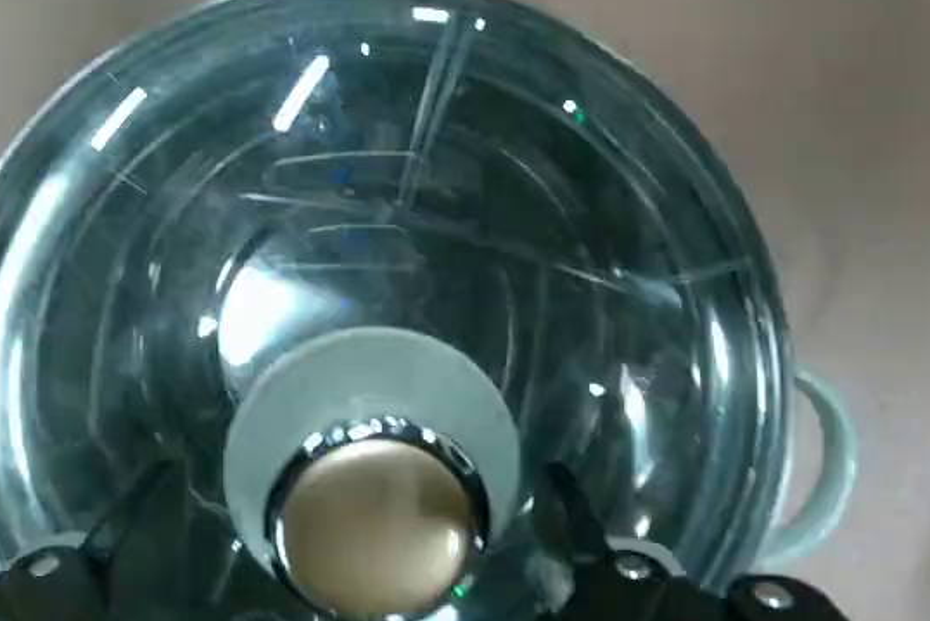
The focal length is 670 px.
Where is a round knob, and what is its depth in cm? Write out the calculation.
Location: (374, 533)
Opposite edges: (294, 481), (457, 579)
Apparent span = √((457 - 294)² + (579 - 481)²) = 190 px
Real span ≈ 3.7 cm
Depth = focal length · real span / apparent span = 670 · 3.7 / 190 = 13.0 cm
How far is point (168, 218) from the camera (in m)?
0.205
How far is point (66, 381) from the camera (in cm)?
19.9
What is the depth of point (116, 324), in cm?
20.7
